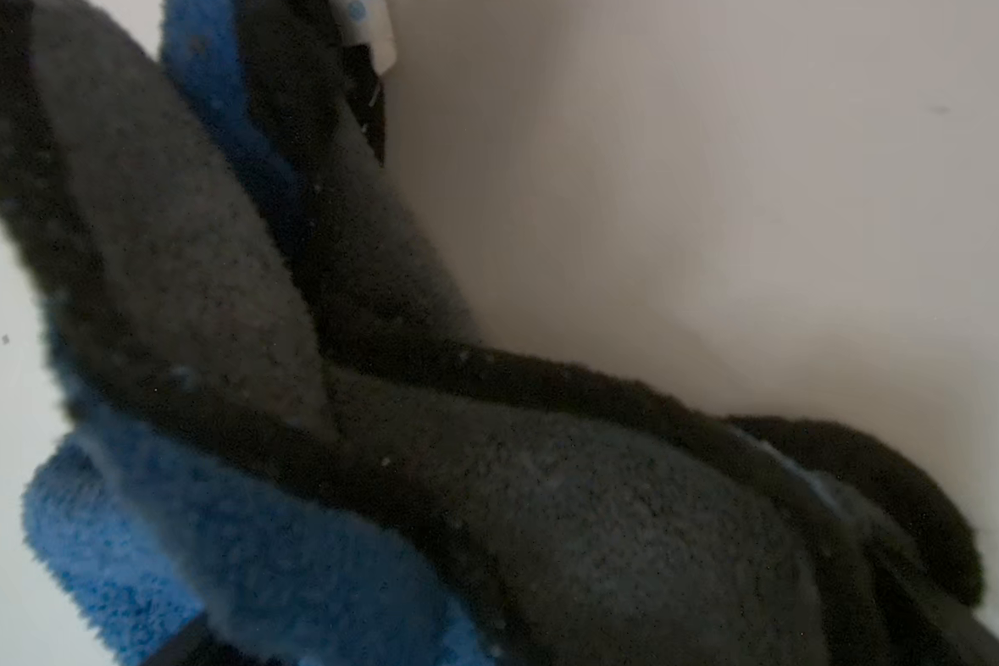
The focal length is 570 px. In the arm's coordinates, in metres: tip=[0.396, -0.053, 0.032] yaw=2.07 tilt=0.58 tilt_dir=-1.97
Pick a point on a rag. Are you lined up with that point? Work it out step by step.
Rag: pixel (296, 582)
Where the gripper would land: (629, 516)
Offset right in the image: about -0.013 m
Offset up in the image: about 0.021 m (measured in the arm's xy plane; from this camera angle, the point appears below the landing spot)
Image right, in the arm's axes = (cos(yaw), sin(yaw)) = (cos(2.07), sin(2.07)) = (-0.479, 0.878)
Image up, in the arm's axes = (-sin(yaw), cos(yaw)) = (-0.878, -0.479)
Move = offset right * image right + offset up * image up = -0.013 * (-0.479, 0.878) + 0.021 * (-0.878, -0.479) = (-0.012, -0.021) m
Target = tip + move = (0.396, -0.053) + (-0.012, -0.021) = (0.384, -0.074) m
Distance to move = sqrt((-0.012)^2 + (-0.021)^2) = 0.024 m
Lined up (within 0.02 m)? 0.024 >= 0.02, so no
